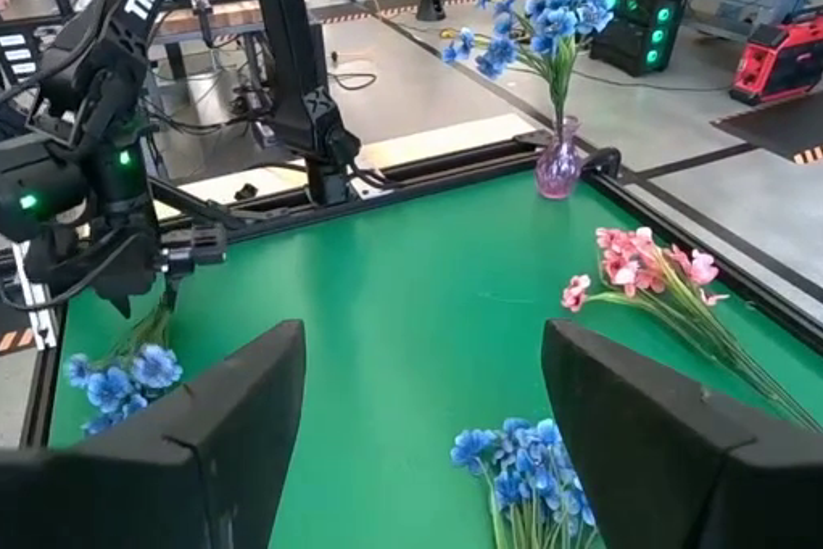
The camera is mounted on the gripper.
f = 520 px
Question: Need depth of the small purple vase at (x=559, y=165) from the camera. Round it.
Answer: 28 in

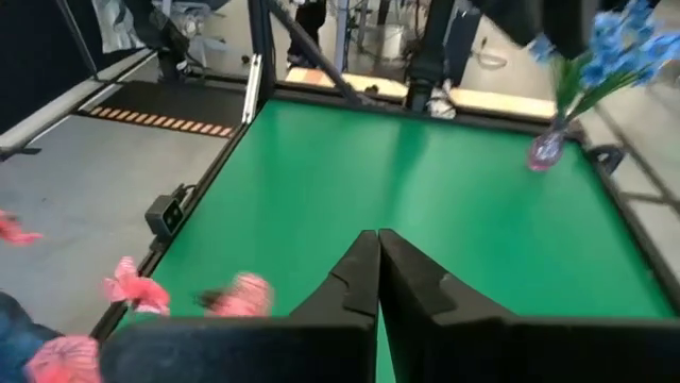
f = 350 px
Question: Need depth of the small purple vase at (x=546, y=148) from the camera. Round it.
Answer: 26 in

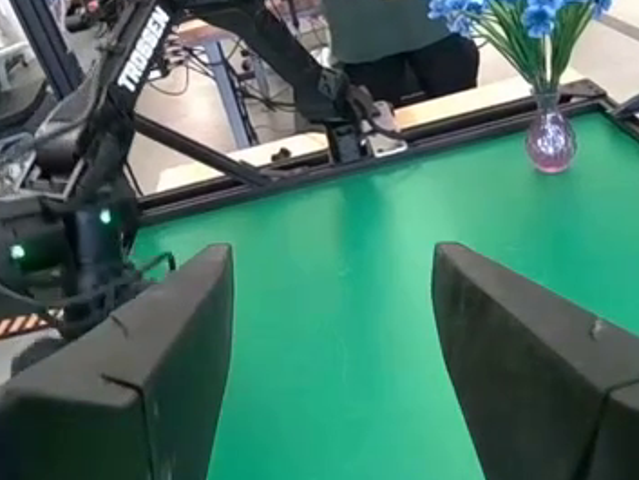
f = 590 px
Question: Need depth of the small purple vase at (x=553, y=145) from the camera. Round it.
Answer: 29 in

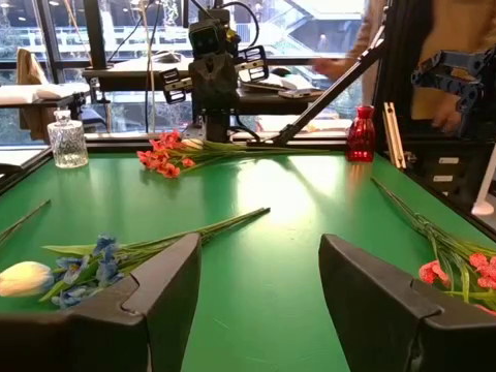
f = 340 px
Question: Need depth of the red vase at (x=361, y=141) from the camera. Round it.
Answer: 28 in

